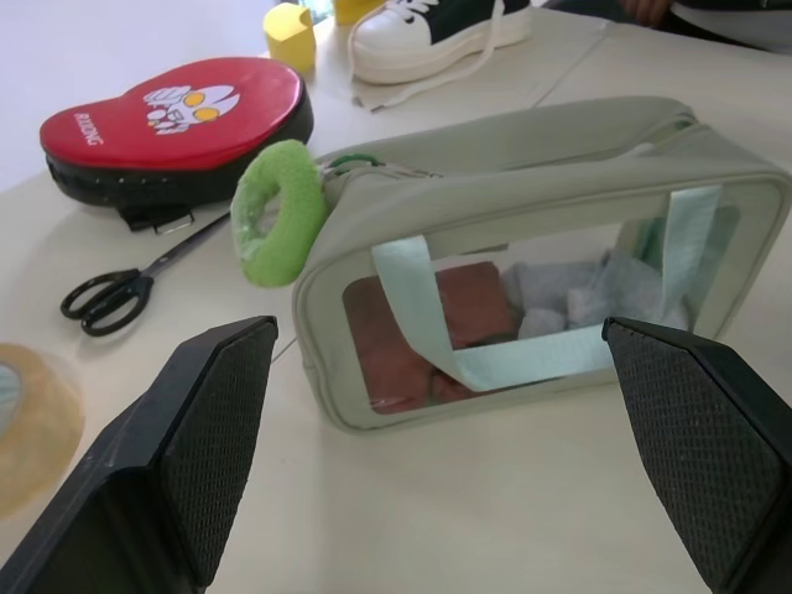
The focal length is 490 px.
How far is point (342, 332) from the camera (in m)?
0.24
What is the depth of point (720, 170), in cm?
21.7
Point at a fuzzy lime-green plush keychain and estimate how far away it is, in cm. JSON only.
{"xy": [279, 210], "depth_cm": 22.7}
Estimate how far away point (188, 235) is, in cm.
43.6
